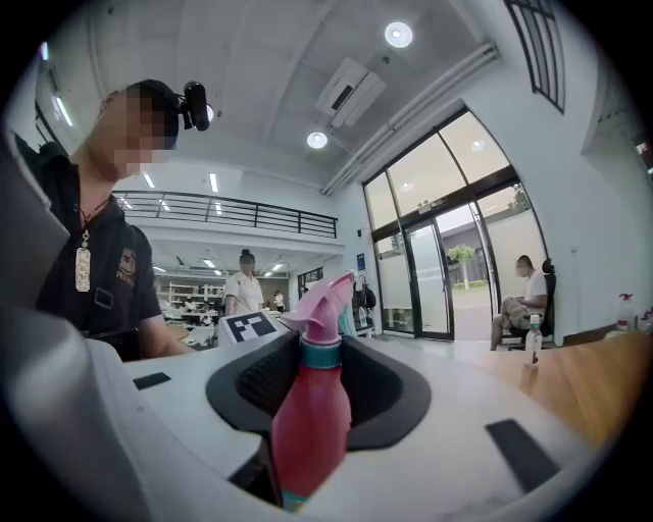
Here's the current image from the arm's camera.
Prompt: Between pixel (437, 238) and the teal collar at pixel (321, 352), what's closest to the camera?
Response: The teal collar at pixel (321, 352).

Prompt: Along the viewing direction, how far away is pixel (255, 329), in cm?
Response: 17.9 cm.

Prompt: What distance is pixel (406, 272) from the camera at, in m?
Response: 3.157 m.

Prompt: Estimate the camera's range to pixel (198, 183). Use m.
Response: 2.868 m.

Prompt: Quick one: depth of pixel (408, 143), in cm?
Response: 275.0 cm.

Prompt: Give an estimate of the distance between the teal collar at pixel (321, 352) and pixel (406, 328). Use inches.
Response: 151.1 in.

